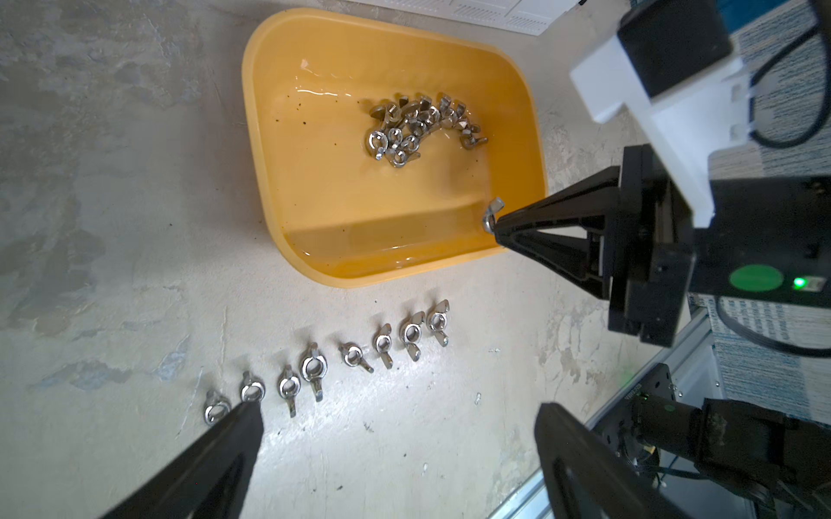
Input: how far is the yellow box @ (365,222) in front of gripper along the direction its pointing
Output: 17.3cm.
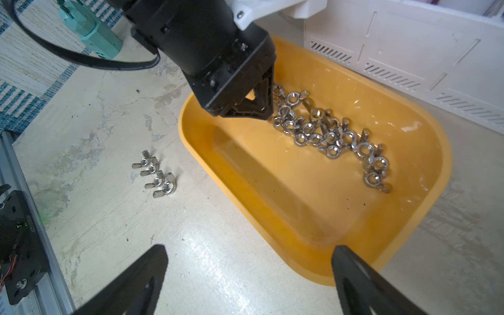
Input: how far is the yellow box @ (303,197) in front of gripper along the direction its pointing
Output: 11.0cm.
